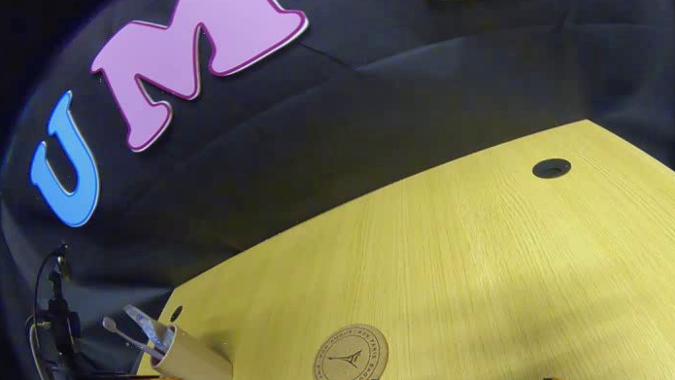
the depth at the point at x=459, y=191? Use cm.
40.4 centimeters
What's the distance to the point at x=265, y=112 from the camera position? Use cm.
45.1 centimeters
Farther one, the point at x=666, y=239 or the point at x=619, y=102?
the point at x=619, y=102
